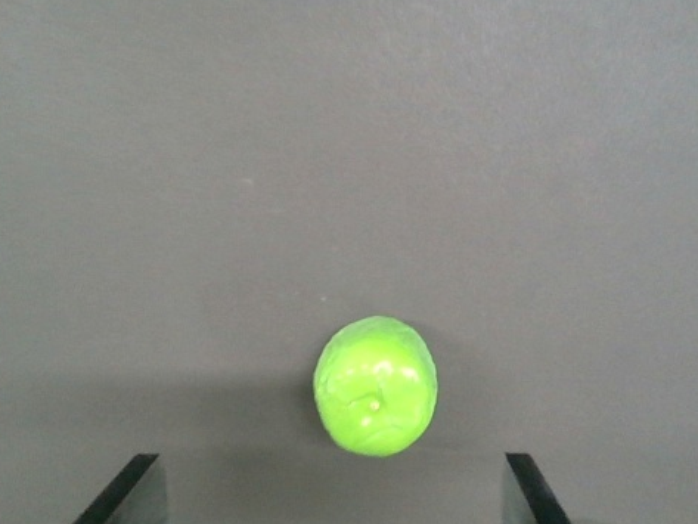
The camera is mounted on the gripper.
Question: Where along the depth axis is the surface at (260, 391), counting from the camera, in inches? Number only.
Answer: 14.4

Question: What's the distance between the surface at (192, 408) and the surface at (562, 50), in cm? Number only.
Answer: 31.8

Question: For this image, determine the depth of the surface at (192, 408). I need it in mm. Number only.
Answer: 370

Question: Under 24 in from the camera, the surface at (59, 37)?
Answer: yes

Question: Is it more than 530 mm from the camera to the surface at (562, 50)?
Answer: no

